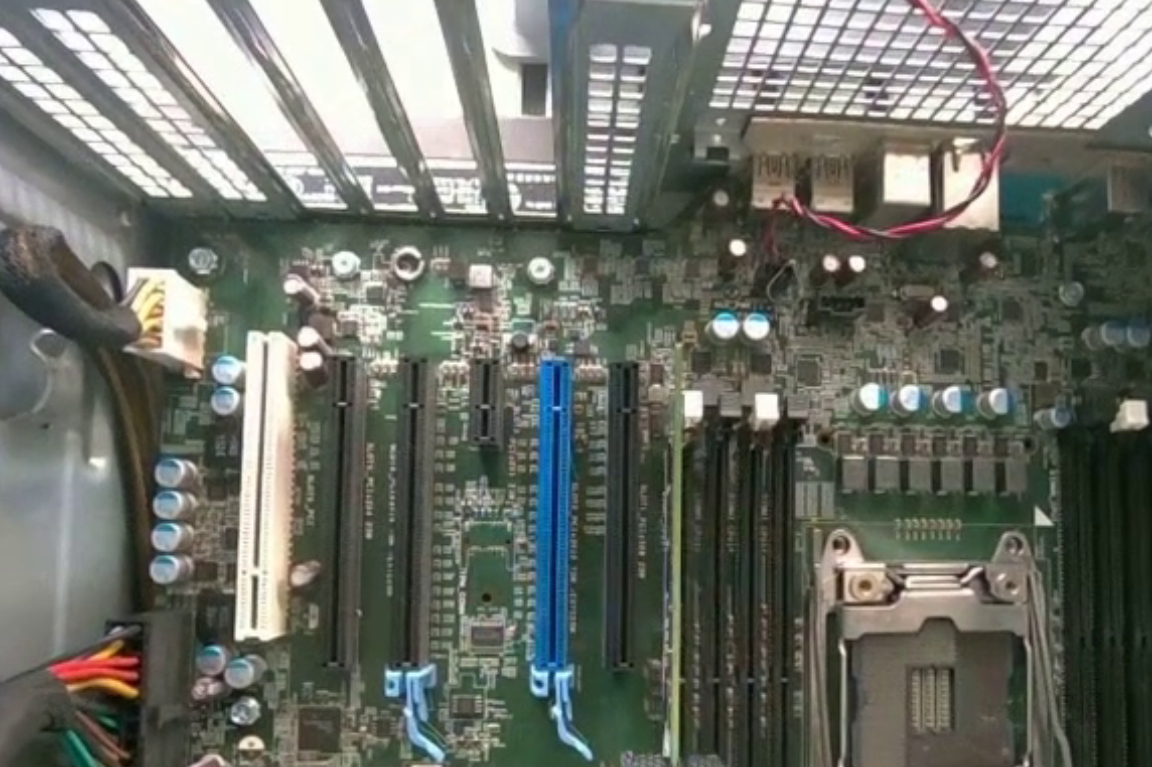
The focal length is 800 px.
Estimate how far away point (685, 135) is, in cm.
22.3
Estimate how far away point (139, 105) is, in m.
0.174
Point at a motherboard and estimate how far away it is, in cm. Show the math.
Position in the image: (530, 506)
Edges: (160, 591), (1096, 565)
Span in pixels = sqrt((1096 - 160)^2 + (591 - 565)^2) = 936 px
True span: about 28.3 cm
Distance = focal length * true span / span in pixels = 800 * 28.3 / 936 = 24.2 cm
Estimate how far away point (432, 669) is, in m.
0.227
